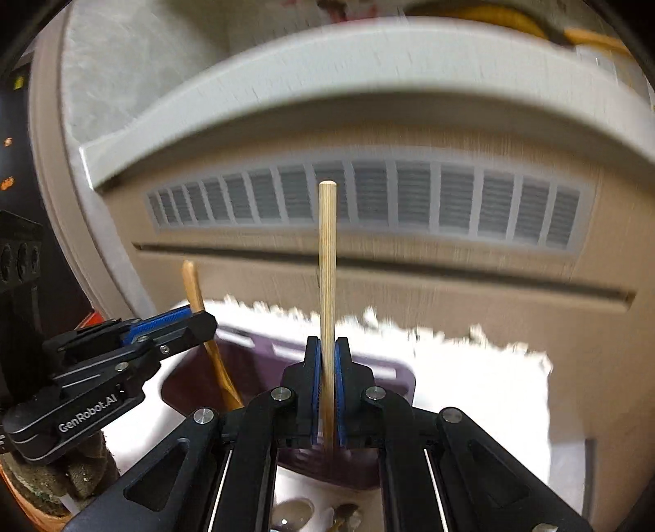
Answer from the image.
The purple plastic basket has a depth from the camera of 8 inches.
